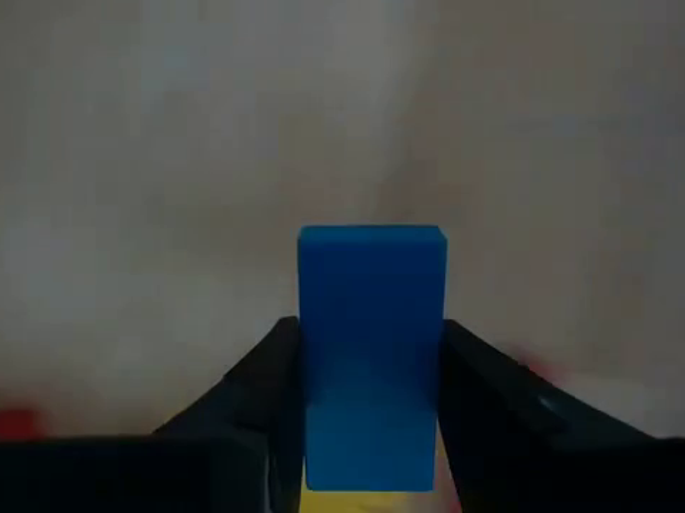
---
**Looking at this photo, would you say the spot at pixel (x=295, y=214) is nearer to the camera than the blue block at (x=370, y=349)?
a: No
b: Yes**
a

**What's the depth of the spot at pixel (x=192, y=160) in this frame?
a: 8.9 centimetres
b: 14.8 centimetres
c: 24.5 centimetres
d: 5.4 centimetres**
b

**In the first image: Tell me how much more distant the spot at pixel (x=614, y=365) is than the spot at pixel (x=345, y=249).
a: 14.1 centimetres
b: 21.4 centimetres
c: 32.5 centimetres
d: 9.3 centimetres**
d

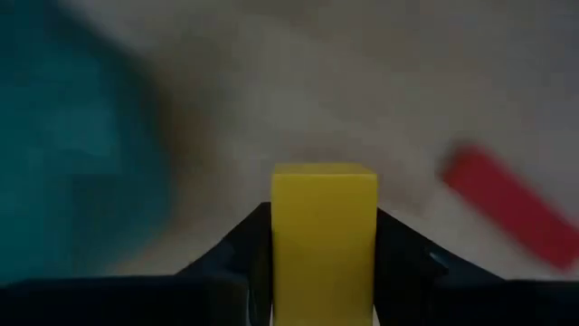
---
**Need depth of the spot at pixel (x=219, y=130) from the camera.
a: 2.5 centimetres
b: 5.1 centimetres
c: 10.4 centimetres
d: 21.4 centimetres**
d

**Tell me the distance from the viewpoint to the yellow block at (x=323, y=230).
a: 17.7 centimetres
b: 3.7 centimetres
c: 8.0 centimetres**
c

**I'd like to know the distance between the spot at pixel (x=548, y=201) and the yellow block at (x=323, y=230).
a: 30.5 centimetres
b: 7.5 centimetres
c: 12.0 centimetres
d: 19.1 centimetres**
d

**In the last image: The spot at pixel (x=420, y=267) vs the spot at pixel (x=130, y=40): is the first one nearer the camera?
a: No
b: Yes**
b

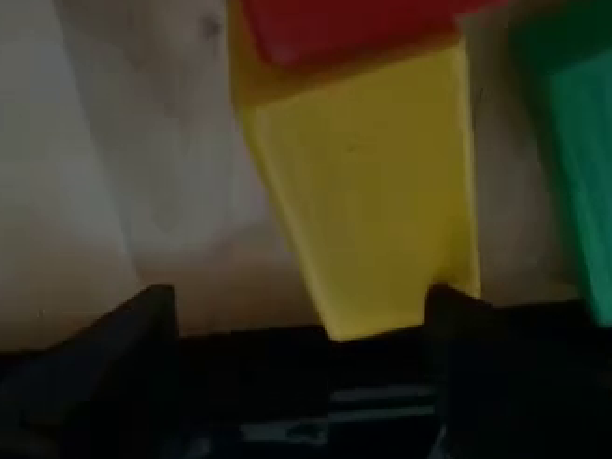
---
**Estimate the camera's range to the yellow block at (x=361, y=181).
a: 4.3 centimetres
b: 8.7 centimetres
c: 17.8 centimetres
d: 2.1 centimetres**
b

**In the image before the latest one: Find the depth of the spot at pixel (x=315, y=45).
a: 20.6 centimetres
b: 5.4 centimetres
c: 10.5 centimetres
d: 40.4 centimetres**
a

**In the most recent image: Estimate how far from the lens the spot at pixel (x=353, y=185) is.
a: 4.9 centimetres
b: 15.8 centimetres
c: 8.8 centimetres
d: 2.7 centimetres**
c

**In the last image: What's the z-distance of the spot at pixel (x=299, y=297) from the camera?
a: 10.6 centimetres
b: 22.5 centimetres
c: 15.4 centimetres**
c

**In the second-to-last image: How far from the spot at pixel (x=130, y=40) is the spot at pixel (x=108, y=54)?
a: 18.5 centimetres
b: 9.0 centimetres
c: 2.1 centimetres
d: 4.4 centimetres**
c

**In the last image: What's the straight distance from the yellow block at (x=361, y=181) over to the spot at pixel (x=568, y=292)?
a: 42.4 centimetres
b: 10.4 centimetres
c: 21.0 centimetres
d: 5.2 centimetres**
b

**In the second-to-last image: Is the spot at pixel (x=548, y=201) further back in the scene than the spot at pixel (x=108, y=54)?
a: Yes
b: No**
b

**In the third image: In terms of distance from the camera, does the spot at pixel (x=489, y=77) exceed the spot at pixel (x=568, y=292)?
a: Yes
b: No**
b

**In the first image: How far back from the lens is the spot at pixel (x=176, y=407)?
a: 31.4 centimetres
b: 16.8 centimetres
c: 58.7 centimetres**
b

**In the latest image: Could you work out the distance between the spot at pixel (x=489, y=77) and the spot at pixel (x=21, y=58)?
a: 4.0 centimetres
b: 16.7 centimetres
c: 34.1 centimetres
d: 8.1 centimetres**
d

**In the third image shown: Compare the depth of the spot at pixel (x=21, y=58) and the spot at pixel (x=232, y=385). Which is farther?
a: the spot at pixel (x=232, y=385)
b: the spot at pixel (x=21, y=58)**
a

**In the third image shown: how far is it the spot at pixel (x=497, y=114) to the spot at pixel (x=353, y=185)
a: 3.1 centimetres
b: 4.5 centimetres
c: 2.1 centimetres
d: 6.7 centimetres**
b

